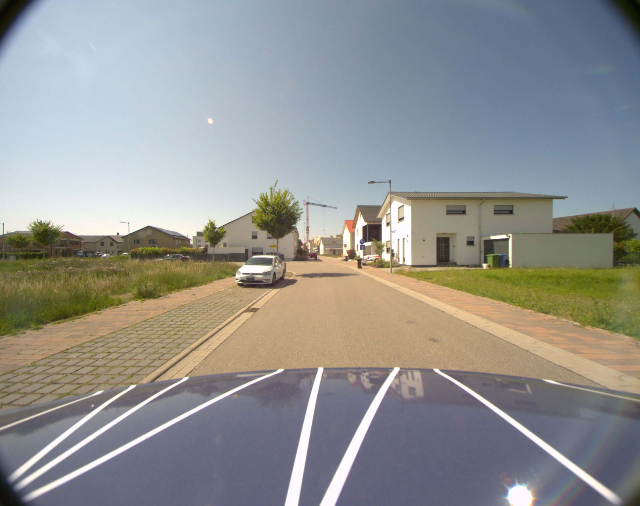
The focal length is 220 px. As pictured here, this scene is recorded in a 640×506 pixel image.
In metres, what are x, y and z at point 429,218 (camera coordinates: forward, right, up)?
(18.69, 9.02, 3.11)

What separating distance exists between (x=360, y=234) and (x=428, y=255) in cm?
2252

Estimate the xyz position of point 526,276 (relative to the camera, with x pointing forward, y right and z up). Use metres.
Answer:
(13.50, 12.31, -1.23)

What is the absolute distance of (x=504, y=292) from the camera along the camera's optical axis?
27.4 feet

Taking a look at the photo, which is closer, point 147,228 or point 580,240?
point 580,240

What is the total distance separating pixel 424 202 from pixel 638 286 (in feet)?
42.2

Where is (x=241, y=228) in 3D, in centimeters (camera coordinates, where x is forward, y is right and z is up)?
(4009, -1424, 478)

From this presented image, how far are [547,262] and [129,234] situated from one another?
281 feet

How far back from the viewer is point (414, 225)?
734 inches

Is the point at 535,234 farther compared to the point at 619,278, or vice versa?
the point at 535,234

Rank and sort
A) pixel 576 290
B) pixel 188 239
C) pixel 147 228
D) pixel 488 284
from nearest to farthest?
pixel 488 284, pixel 576 290, pixel 147 228, pixel 188 239

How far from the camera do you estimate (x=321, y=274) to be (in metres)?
17.8

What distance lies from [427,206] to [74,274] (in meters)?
25.4

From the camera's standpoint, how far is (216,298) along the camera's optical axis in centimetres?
835

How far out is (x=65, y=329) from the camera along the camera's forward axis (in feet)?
16.0

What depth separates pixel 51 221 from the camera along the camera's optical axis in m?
27.3

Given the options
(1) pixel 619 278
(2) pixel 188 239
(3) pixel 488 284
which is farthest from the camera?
(2) pixel 188 239

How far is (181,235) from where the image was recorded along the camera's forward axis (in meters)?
76.2

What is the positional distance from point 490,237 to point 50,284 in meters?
30.2

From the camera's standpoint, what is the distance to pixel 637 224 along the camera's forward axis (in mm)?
43069

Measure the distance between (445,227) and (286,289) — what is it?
49.1 feet

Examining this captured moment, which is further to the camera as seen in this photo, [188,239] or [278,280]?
[188,239]

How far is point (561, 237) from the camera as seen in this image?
51.5 ft
